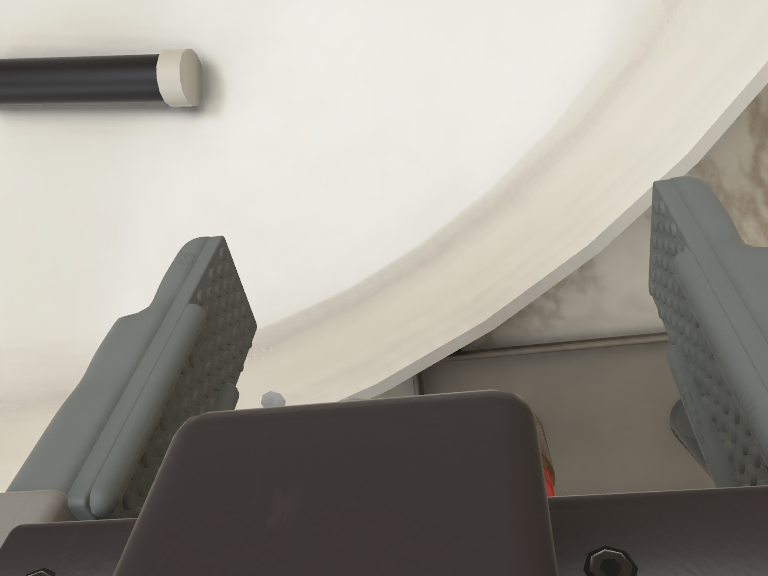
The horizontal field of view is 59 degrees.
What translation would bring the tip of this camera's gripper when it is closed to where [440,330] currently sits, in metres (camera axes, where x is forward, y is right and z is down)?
(0.115, 0.011, 0.024)

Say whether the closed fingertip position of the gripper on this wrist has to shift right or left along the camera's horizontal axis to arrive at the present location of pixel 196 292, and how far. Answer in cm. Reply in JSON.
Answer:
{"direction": "left", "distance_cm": 5.1}

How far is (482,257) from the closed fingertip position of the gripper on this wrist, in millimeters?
144

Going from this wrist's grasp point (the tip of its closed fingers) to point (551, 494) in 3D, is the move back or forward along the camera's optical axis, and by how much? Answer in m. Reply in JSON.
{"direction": "forward", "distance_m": 0.110}

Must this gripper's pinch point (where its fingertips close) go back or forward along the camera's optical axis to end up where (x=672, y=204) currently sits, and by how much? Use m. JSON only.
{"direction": "back", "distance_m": 0.025}

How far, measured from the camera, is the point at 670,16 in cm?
30.5

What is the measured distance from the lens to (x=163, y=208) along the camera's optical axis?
365 mm

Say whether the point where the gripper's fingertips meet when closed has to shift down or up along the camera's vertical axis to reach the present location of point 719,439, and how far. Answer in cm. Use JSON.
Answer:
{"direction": "down", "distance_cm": 3.2}

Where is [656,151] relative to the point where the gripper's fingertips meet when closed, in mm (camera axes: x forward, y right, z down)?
(100, 92, -45)

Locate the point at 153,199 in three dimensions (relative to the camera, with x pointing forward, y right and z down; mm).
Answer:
(366, -125, -48)

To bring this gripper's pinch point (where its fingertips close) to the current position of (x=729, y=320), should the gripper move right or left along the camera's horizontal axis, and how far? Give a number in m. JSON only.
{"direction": "right", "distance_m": 0.041}

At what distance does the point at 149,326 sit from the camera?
13.0 centimetres

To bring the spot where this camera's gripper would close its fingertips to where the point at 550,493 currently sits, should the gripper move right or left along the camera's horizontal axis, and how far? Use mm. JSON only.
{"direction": "right", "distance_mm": 54}

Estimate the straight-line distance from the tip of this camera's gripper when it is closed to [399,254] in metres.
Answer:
0.188

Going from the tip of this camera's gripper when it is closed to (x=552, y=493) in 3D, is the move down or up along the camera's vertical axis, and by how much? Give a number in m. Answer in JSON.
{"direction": "down", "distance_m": 0.088}

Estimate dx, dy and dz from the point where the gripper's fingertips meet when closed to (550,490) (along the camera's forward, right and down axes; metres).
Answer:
(0.110, 0.054, 0.087)

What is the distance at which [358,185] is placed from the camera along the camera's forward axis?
348 mm
